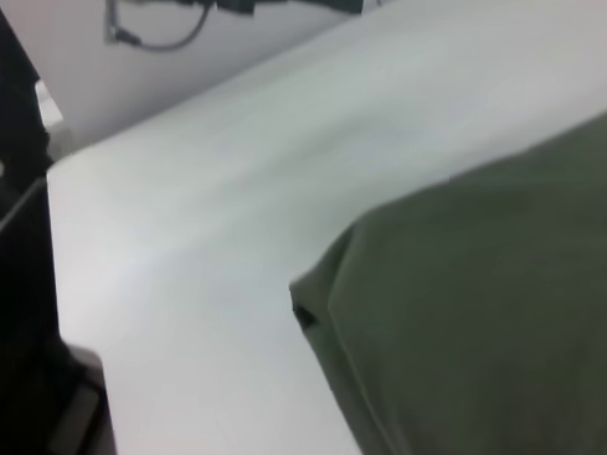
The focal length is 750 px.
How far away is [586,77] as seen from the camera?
532mm

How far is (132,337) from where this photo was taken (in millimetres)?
464

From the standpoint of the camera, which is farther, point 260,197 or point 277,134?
point 277,134

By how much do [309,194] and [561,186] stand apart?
183mm

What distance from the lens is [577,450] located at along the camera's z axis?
0.899ft

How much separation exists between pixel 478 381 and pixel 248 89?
55.4cm

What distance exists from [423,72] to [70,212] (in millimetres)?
345

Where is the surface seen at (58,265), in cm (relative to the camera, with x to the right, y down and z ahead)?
(-19.4, 3.0, 59.9)

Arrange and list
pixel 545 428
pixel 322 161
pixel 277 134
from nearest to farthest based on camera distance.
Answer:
pixel 545 428, pixel 322 161, pixel 277 134

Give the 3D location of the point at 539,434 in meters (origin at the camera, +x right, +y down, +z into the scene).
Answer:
(0.088, 0.077, 0.285)

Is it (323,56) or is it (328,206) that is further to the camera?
(323,56)

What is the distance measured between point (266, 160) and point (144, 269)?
0.148m

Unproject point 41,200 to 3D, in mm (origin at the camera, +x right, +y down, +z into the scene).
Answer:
(-268, -28, 772)

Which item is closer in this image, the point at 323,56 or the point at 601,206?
the point at 601,206

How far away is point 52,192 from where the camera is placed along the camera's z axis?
2.487 feet

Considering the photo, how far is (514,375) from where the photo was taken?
314 millimetres

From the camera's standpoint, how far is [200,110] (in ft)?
2.662

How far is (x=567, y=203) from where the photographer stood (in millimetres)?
405

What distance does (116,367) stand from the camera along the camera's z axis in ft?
1.453

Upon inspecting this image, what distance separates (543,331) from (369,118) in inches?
12.84

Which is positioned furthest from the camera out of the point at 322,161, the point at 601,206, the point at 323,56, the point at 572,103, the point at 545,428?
the point at 323,56

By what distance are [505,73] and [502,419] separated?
14.29 inches

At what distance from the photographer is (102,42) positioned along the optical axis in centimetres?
84.7
